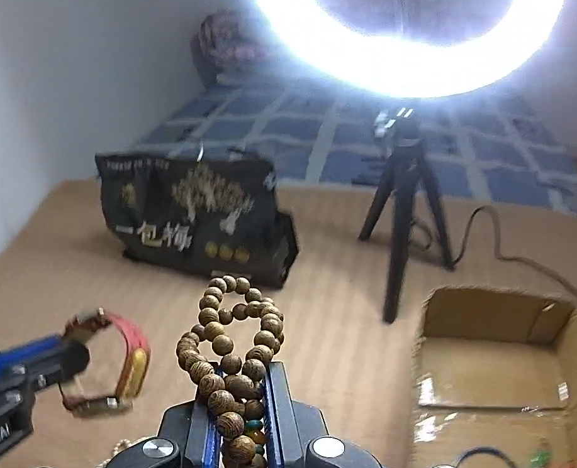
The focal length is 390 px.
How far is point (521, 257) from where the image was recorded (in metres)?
0.43

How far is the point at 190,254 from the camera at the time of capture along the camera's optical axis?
0.43 m

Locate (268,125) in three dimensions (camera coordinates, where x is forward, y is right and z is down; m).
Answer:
(0.821, -0.039, -0.236)

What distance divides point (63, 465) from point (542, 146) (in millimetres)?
990

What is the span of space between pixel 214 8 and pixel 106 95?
1.516 feet

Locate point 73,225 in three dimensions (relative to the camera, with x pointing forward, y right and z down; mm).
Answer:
(557, -343, -21)

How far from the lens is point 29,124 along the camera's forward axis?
0.56 metres

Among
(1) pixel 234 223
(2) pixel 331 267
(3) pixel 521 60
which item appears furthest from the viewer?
(2) pixel 331 267

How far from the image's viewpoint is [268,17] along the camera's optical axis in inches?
11.87

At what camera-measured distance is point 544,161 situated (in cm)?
66.2

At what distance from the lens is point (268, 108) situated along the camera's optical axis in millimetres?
922

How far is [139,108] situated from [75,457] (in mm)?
815

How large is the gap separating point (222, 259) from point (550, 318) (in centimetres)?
34.8

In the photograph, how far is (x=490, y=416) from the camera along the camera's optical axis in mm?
272

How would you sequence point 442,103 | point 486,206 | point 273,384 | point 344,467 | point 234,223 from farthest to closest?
point 442,103
point 486,206
point 234,223
point 273,384
point 344,467

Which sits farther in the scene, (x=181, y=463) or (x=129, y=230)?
(x=129, y=230)

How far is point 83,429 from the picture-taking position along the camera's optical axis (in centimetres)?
28.8

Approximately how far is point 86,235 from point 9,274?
0.14 meters

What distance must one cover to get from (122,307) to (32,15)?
1.862 ft

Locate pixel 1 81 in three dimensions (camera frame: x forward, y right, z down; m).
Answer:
(0.480, -0.464, -0.274)

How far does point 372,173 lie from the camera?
25.11 inches

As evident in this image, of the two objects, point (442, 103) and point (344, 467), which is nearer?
point (344, 467)
